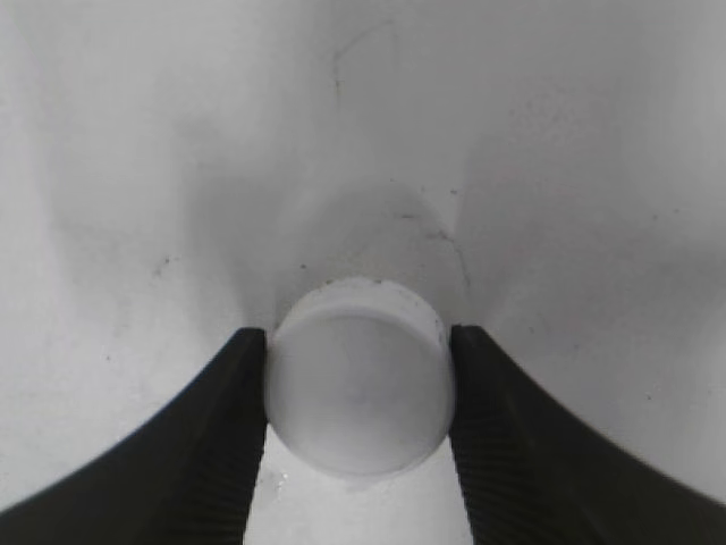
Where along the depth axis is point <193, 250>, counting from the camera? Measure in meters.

0.116 m

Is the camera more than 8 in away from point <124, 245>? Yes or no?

no

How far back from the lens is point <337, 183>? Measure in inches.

4.3 in

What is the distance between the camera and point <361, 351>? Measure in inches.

4.3 in

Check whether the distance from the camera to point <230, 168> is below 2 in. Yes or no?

no

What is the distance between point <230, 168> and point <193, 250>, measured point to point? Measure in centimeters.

2.0 cm

